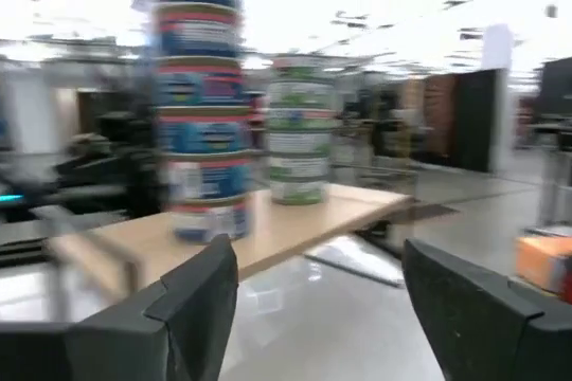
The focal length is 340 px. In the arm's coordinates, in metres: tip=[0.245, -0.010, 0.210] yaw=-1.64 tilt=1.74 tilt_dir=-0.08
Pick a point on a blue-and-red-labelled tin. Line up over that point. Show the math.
Blue-and-red-labelled tin: pixel (196, 25)
Spot straight below the gripper: below the image
Error right in the image ≈ -0.089 m
Error up in the image ≈ 0.205 m
Image right, in the arm's axes = (cos(yaw), sin(yaw)) = (cos(-1.64), sin(-1.64)) = (-0.069, -0.998)
Image up, in the arm's axes = (-sin(yaw), cos(yaw)) = (0.998, -0.069)
Move = error right × image right + error up × image up = -0.089 × (-0.069, -0.998) + 0.205 × (0.998, -0.069) = (0.211, 0.075) m
Goal = tip + move = (0.245, -0.010) + (0.211, 0.075) = (0.456, 0.065) m
Length of the move = √(0.211² + 0.075²) = 0.224 m
Lined up before the move (within 0.02 m)? 0.224 ≥ 0.02, so no
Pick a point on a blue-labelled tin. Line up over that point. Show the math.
Blue-labelled tin: pixel (208, 220)
Spot straight below the gripper: below the image
Error right in the image ≈ -0.091 m
Error up in the image ≈ 0.204 m
Image right, in the arm's axes = (cos(yaw), sin(yaw)) = (cos(-1.64), sin(-1.64)) = (-0.069, -0.998)
Image up, in the arm's axes = (-sin(yaw), cos(yaw)) = (0.998, -0.069)
Move = error right × image right + error up × image up = -0.091 × (-0.069, -0.998) + 0.204 × (0.998, -0.069) = (0.210, 0.077) m
Goal = tip + move = (0.245, -0.010) + (0.210, 0.077) = (0.455, 0.067) m
Length of the move = √(0.210² + 0.077²) = 0.224 m
Lined up before the move (within 0.02 m)? 0.224 ≥ 0.02, so no
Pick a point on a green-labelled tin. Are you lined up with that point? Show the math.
Green-labelled tin: pixel (290, 194)
Spot straight below the gripper: below the image
Error right in the image ≈ -0.015 m
Error up in the image ≈ 0.337 m
Image right, in the arm's axes = (cos(yaw), sin(yaw)) = (cos(-1.64), sin(-1.64)) = (-0.069, -0.998)
Image up, in the arm's axes = (-sin(yaw), cos(yaw)) = (0.998, -0.069)
Move = error right × image right + error up × image up = -0.015 × (-0.069, -0.998) + 0.337 × (0.998, -0.069) = (0.337, -0.008) m
Goal = tip + move = (0.245, -0.010) + (0.337, -0.008) = (0.582, -0.018) m
Length of the move = √(0.337² + (-0.008)²) = 0.337 m
Lined up (within 0.02 m)? 0.337 ≥ 0.02, so no
